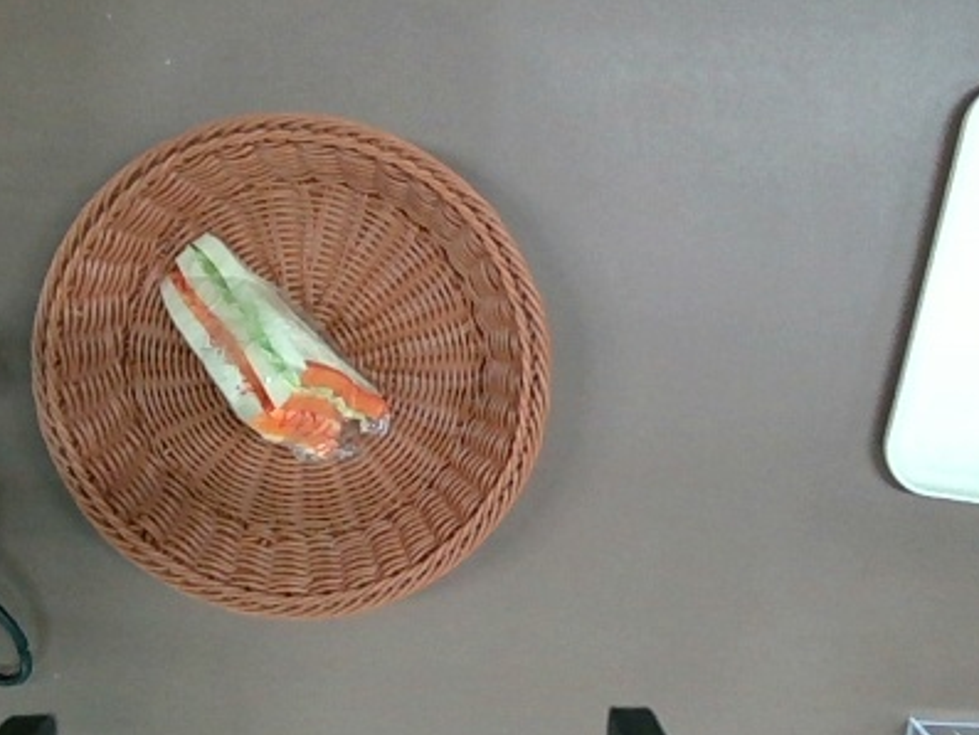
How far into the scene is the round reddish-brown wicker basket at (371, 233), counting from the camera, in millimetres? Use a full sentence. The distance between the lens and the round reddish-brown wicker basket at (371, 233) is 572 mm.
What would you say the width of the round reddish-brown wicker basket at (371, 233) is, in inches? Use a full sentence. The width of the round reddish-brown wicker basket at (371, 233) is 11.4 in.
